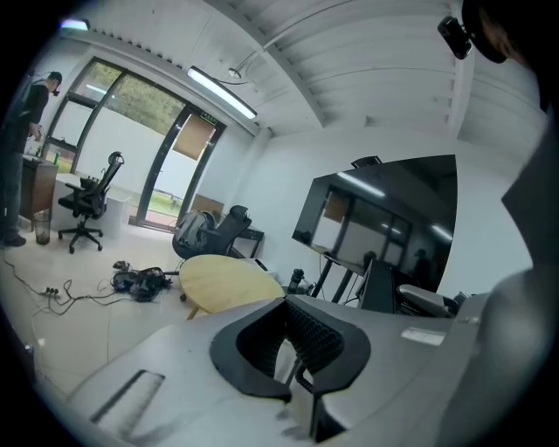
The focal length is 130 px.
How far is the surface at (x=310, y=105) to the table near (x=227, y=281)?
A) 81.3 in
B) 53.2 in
A
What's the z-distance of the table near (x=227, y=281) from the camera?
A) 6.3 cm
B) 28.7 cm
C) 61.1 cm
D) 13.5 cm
C
